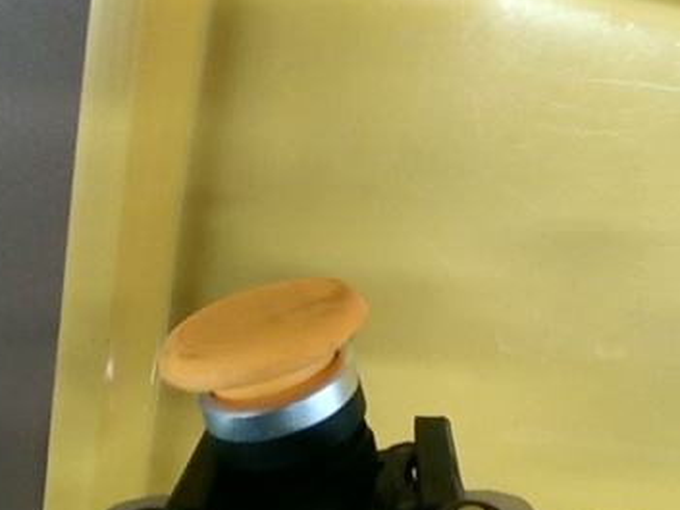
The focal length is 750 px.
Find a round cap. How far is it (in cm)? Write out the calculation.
Location: (253, 347)
Edges: (162, 377), (366, 314)
Size in pixels = √((366 − 162)² + (377 − 314)²) = 214 px
Physical size ≈ 3.7 cm
Depth = focal length × physical size / size in pixels = 750 × 3.7 / 214 = 13.0 cm
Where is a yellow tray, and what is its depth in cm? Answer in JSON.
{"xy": [634, 151], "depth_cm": 22.1}
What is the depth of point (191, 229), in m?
0.236
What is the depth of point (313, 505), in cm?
13.0
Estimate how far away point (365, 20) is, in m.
0.217
